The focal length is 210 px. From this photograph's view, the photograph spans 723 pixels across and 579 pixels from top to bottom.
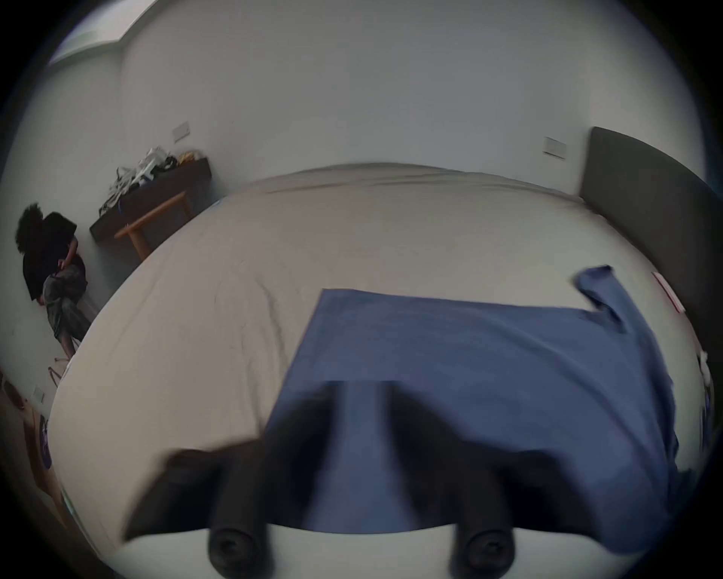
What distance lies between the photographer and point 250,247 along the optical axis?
0.396m

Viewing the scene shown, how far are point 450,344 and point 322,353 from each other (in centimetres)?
12.6

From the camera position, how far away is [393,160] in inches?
36.33

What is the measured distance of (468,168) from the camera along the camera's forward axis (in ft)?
2.906

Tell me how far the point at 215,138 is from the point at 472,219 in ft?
4.543

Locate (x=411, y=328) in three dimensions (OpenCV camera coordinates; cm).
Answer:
(5.3, 4.0, 22.0)

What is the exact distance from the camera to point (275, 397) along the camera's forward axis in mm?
175

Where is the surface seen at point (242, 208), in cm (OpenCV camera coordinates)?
(-40.4, -27.7, 61.9)

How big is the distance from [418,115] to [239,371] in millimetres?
1124

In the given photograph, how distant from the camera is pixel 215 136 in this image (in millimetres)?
836

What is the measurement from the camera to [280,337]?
0.227 m

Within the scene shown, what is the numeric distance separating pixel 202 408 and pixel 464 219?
1.756ft

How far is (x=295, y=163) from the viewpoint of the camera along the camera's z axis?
3.175ft

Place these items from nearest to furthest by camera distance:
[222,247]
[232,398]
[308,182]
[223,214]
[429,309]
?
[232,398], [429,309], [222,247], [223,214], [308,182]

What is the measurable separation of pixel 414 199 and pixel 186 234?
2.412 ft

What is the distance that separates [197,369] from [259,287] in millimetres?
147

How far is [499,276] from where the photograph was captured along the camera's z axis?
0.893 ft

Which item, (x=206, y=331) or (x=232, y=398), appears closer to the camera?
(x=232, y=398)

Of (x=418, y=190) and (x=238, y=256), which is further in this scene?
(x=418, y=190)

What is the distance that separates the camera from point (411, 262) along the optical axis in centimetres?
30.8

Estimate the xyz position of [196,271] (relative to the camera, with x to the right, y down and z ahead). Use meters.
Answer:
(-0.341, -0.039, 0.357)

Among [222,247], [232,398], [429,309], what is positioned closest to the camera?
[232,398]
